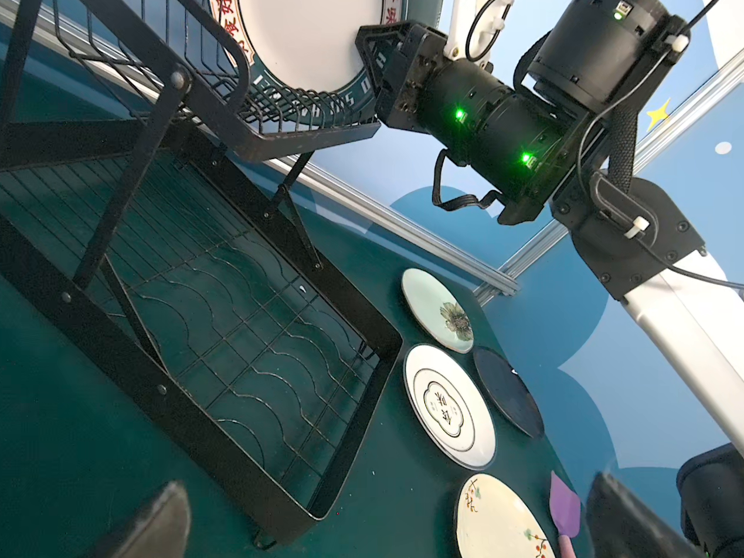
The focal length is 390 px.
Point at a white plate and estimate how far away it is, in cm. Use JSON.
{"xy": [437, 308], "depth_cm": 81.9}
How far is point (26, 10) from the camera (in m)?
0.224
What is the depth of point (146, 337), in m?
0.286
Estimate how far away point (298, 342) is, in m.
0.490
